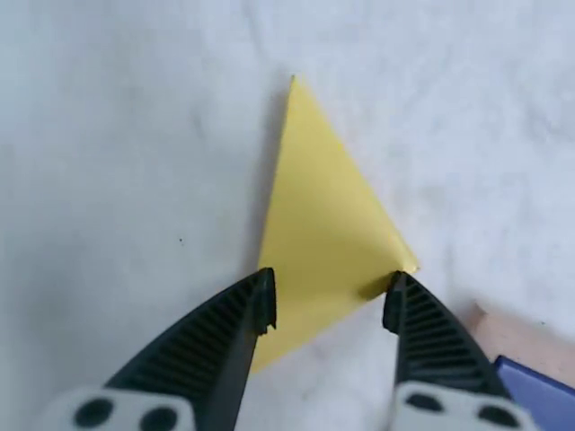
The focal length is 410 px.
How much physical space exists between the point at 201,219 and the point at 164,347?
2.58 inches

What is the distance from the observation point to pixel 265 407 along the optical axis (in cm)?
16.2

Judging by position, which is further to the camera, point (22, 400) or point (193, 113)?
point (22, 400)

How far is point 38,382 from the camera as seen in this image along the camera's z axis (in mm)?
172

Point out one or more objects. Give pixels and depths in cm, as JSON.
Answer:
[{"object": "yellow triangle", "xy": [323, 224], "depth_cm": 12.8}]

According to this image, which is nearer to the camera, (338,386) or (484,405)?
(484,405)

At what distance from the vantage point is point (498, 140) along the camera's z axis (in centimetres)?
12.0

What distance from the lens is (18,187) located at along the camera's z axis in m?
0.158

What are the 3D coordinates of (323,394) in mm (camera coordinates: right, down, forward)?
(16, 71, 157)

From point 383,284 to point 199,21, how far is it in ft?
0.340

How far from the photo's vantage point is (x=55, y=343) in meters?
0.168

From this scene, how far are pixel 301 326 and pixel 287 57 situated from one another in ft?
0.293

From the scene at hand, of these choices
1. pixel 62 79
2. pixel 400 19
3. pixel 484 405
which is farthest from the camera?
pixel 62 79

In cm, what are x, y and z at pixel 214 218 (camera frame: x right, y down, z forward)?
(-2.5, 0.3, 14.8)

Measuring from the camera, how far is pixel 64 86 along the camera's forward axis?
0.148 m

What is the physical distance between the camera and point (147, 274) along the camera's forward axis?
0.517 feet

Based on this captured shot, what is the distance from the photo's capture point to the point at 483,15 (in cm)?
11.4

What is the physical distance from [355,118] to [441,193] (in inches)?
1.38
